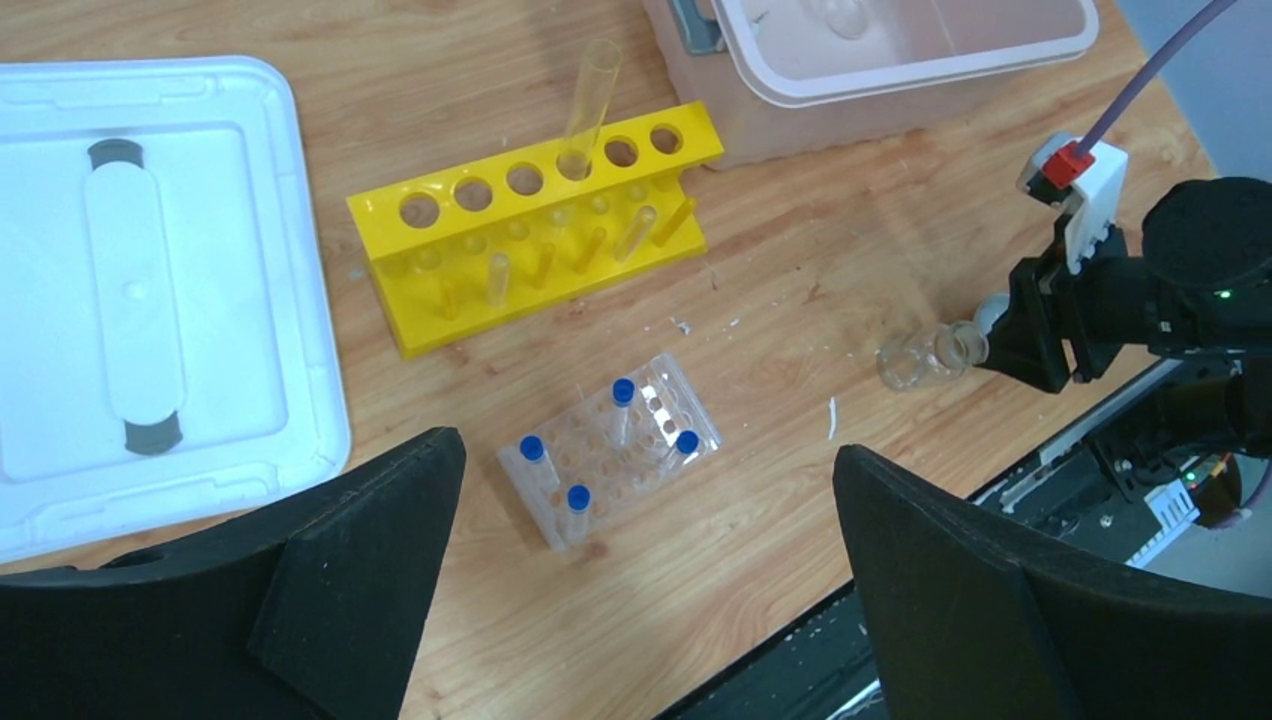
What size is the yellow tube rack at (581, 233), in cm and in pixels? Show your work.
True size ≈ 22.8 cm
Opposite edges: (374, 279), (678, 180)
Size in the image = sqrt((678 - 374)^2 + (279 - 180)^2) = 320 px
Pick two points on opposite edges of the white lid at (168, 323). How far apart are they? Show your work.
True size ≈ 29.7 cm
Opposite edges: (159, 61), (176, 521)
Size in the image = sqrt((176 - 159)^2 + (521 - 61)^2) = 460 px
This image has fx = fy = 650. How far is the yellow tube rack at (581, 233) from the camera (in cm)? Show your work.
Distance = focal length * true size / size in the image = 650 * 22.8 / 320 = 46.3 cm
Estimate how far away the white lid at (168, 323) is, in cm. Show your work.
Distance = focal length * true size / size in the image = 650 * 29.7 / 460 = 42.0 cm
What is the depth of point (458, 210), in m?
0.368
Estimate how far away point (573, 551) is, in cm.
43.7
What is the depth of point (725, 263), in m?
0.508
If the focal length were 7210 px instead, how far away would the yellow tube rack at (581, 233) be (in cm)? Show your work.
Distance = focal length * true size / size in the image = 7210 * 22.8 / 320 = 513.7 cm
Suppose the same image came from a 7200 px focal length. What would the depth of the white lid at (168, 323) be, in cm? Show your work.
Distance = focal length * true size / size in the image = 7200 * 29.7 / 460 = 464.9 cm
